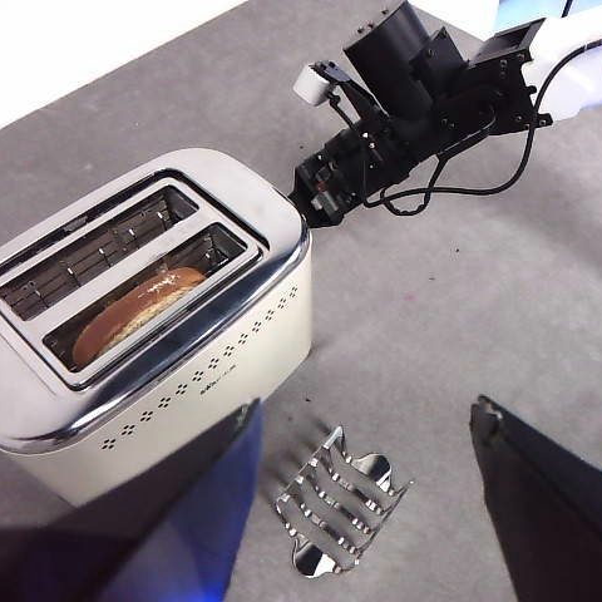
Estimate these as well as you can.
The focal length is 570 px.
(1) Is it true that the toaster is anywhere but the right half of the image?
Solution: yes
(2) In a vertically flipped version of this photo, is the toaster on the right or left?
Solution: left
